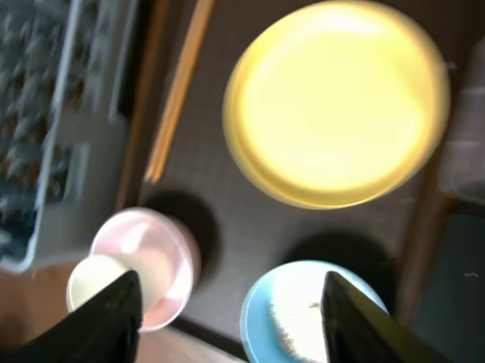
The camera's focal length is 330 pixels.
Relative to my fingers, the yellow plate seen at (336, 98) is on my right.
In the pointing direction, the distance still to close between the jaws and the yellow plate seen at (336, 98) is 241 mm.
